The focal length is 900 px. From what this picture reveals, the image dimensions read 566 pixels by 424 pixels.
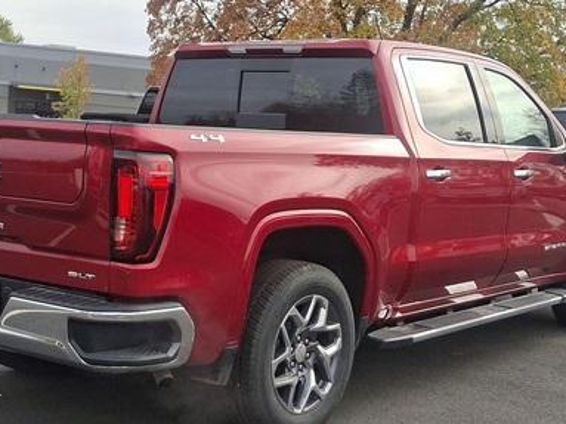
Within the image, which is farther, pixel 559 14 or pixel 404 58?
pixel 559 14

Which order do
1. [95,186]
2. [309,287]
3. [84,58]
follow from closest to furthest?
[95,186] < [309,287] < [84,58]

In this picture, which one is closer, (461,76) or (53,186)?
(53,186)

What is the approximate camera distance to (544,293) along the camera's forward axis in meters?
6.51

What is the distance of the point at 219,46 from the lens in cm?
565

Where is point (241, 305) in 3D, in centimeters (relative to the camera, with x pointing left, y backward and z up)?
(18, -399, -41)

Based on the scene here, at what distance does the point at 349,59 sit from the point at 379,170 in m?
0.80

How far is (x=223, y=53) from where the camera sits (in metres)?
5.59

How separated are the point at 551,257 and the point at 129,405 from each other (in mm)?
3230

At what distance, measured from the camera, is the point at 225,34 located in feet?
80.2

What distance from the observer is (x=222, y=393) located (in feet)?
15.8

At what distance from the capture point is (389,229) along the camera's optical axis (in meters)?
4.78

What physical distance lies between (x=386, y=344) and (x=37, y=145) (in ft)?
6.93

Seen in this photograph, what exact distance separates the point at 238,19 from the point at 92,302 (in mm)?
21452

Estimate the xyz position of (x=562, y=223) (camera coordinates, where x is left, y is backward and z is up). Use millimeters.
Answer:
(-1994, -6483, -86)

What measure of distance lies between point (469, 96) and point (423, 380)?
71.3 inches

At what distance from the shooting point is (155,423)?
4.61 metres

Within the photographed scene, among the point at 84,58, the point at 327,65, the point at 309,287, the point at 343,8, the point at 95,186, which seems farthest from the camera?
the point at 84,58

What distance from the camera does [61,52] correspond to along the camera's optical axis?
177ft

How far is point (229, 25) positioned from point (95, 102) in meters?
31.3

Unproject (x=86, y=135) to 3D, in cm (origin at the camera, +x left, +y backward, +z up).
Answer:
(79, -361, 31)

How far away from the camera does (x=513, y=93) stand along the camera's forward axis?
6.26 metres

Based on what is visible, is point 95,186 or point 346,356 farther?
point 346,356
